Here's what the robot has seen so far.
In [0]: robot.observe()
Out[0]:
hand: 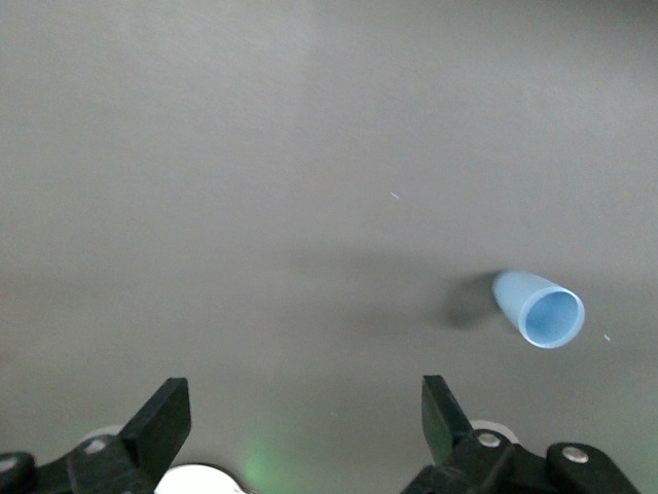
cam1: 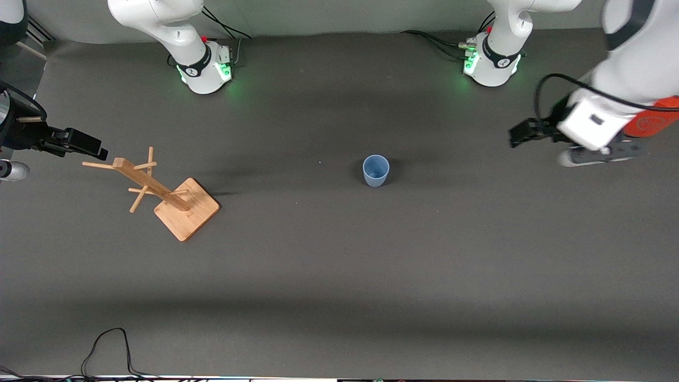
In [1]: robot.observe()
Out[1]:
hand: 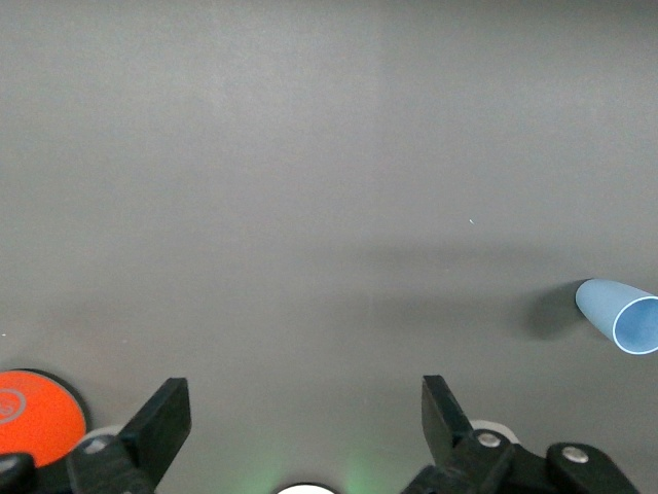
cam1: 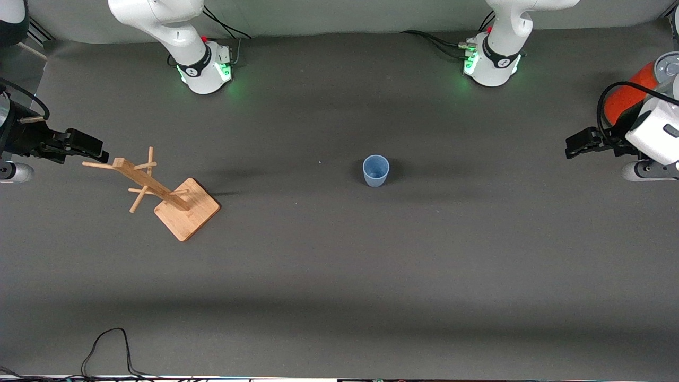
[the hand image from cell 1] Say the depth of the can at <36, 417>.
56.9 centimetres.
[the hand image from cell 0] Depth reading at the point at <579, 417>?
I'd estimate 65.3 centimetres.
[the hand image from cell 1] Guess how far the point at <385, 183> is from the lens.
About 54.6 centimetres from the camera.
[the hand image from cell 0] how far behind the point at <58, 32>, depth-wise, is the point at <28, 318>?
Just about 9.4 centimetres.
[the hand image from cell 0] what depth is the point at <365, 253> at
It's roughly 54.9 centimetres from the lens.
